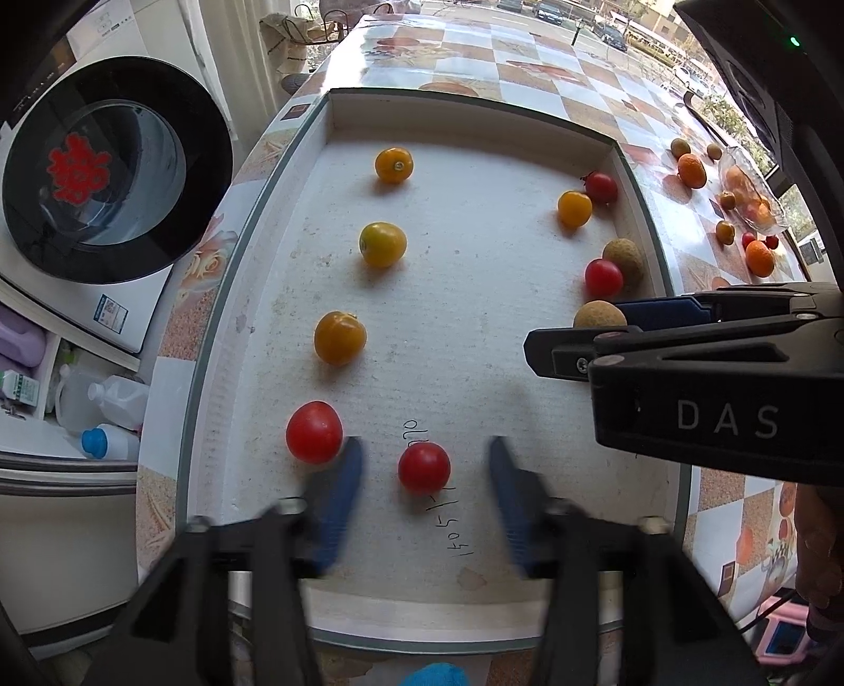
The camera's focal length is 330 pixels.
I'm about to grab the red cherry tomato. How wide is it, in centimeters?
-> 2 cm
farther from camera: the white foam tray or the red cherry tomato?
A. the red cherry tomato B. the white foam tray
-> B
